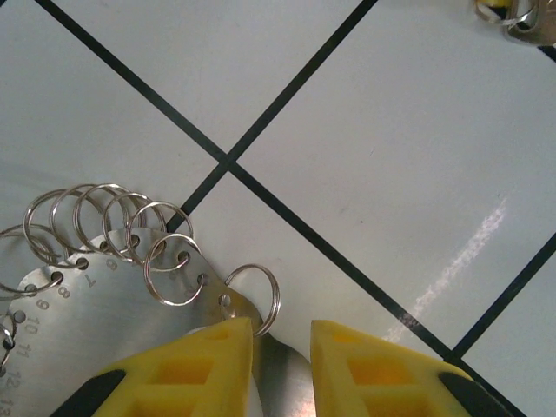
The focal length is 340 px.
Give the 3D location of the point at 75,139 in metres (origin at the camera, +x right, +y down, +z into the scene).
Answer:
(-0.071, -0.025, 0.119)

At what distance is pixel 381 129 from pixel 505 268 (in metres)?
0.062

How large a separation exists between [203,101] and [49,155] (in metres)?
0.058

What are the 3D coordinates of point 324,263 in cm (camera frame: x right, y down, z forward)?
(1.6, 1.8, 11.6)

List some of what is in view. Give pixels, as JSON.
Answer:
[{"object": "keyring", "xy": [104, 321]}]

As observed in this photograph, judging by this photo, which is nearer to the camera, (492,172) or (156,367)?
(156,367)

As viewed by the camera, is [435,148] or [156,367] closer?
[156,367]

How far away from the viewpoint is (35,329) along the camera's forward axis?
0.118 m

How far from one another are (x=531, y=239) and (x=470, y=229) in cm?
2.0

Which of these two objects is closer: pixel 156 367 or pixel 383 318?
pixel 156 367

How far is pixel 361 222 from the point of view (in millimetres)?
116

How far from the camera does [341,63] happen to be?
0.384 feet

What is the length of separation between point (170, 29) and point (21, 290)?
0.344 feet

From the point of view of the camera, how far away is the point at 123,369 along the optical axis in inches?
2.58

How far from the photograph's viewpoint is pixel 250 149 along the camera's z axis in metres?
0.117

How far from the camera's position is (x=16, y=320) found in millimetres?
118

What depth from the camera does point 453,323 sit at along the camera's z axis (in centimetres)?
11.4

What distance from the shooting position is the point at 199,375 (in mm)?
73
